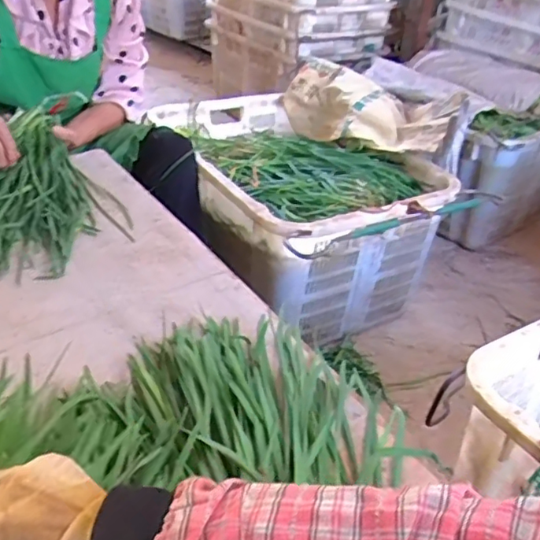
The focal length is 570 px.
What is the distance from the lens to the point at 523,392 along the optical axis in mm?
818

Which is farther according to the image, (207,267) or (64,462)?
(207,267)

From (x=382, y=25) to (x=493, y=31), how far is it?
0.37m

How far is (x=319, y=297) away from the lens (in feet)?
3.66

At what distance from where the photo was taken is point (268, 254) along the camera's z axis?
3.489ft

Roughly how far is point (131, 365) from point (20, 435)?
0.620 feet

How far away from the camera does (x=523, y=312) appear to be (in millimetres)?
1381

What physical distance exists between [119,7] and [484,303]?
104.0 cm

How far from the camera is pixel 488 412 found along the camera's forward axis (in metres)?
0.67

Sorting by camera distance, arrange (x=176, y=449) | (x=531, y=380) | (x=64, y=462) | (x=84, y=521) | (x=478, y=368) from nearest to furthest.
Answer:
(x=84, y=521) < (x=64, y=462) < (x=176, y=449) < (x=478, y=368) < (x=531, y=380)

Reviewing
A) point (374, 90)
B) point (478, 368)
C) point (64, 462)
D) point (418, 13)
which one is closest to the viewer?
point (64, 462)

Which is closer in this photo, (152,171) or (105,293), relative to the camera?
(105,293)

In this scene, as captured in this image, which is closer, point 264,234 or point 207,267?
point 207,267

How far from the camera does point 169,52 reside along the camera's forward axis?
2.52m

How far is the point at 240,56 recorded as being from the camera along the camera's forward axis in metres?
1.94

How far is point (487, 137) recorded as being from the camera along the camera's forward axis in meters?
1.36

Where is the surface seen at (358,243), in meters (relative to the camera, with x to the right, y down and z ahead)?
(0.168, -0.050, 1.089)

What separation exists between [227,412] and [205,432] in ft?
0.11

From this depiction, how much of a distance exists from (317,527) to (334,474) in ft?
0.79

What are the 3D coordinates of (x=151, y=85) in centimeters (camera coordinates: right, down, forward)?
(-50.8, -79.1, 245.7)

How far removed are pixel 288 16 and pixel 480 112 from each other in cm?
74.4

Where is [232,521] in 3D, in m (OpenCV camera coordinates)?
(-0.020, 0.135, 0.309)

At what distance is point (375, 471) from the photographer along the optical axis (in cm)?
54.7
